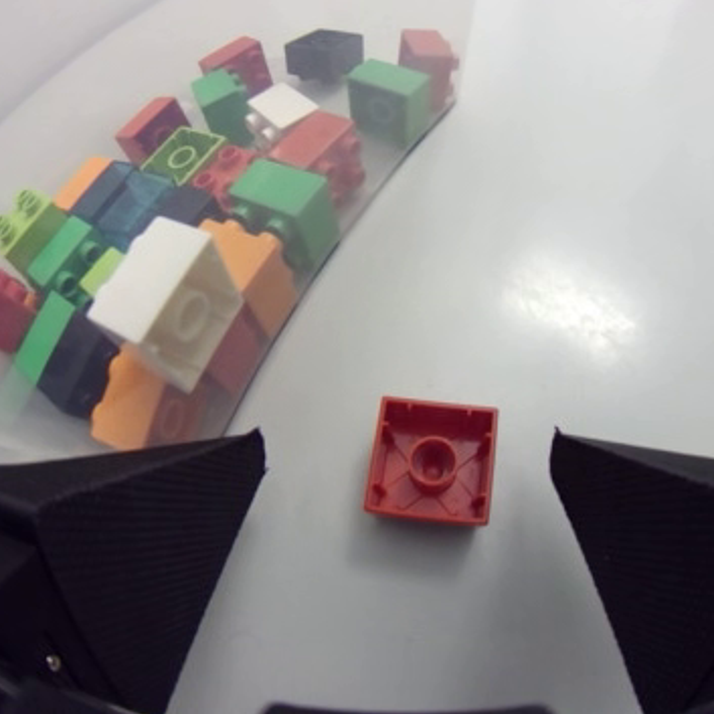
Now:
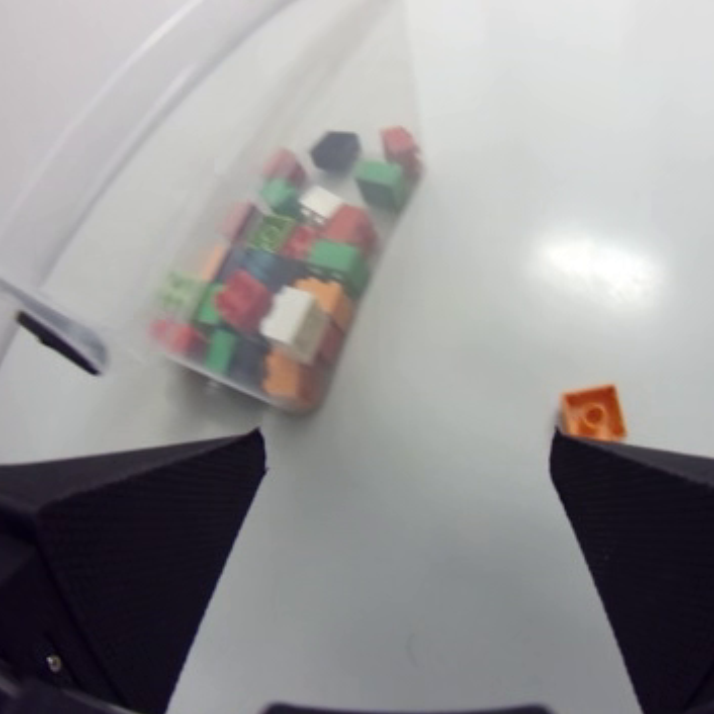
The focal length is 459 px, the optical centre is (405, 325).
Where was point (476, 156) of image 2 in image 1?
[532, 105]
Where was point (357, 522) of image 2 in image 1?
[246, 691]
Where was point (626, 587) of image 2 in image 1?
on the gripper
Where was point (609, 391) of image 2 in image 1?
out of view
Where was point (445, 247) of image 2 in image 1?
[476, 220]
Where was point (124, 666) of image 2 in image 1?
on the gripper
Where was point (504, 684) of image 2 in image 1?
out of view
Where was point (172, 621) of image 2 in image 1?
on the gripper
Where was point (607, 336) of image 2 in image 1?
out of view
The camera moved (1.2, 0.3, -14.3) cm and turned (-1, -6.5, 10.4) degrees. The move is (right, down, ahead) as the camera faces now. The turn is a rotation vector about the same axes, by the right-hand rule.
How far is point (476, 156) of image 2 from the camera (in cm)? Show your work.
Match in image 1: (532, 105)
Lens distortion: too large to triangulate
Depth ~ 35.4 cm
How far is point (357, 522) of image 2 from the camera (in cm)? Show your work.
Match in image 1: (246, 691)
Lens distortion: too large to triangulate
Depth ~ 25.3 cm
